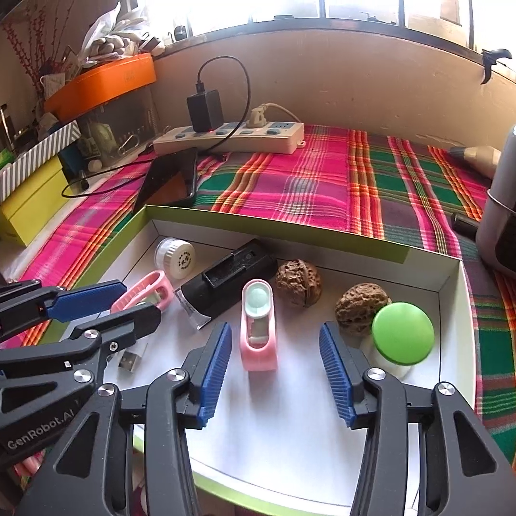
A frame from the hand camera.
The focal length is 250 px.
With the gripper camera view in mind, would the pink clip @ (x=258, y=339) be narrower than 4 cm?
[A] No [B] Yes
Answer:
[B] Yes
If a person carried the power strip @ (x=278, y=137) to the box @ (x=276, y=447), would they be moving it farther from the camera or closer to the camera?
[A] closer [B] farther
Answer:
[A] closer
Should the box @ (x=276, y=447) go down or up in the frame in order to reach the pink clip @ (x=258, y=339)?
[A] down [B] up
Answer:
[B] up
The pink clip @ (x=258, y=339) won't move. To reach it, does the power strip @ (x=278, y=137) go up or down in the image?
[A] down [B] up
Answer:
[A] down
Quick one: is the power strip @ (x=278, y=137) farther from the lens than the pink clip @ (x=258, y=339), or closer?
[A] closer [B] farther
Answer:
[B] farther
